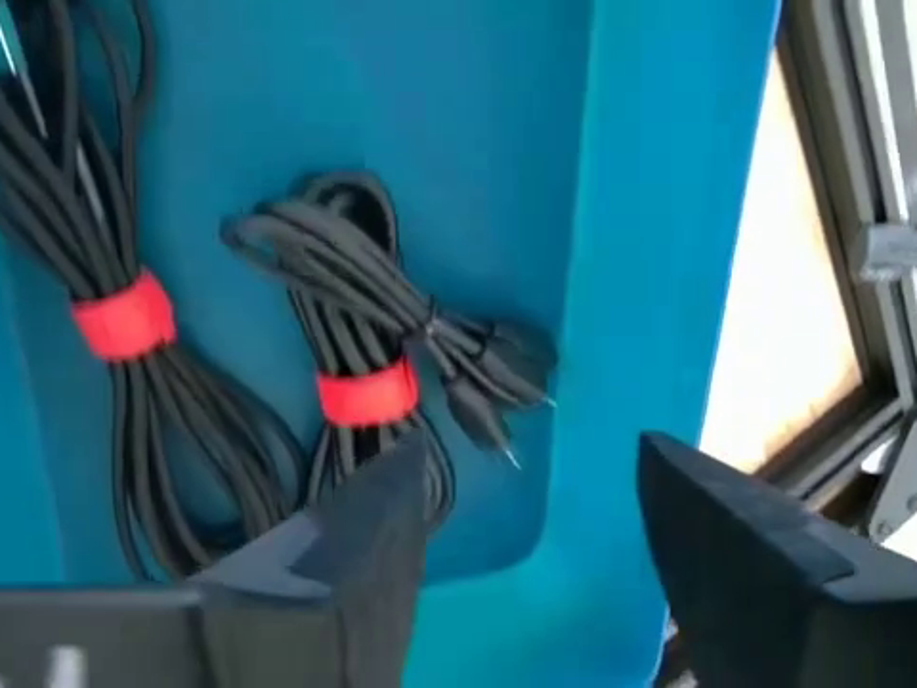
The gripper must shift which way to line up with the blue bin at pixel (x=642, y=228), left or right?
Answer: Right.
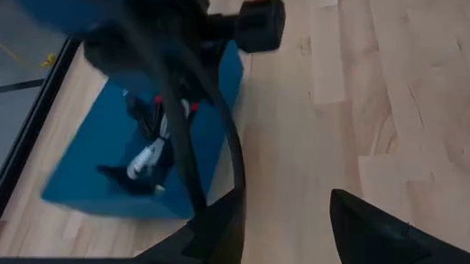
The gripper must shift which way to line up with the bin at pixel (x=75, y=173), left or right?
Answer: Left.
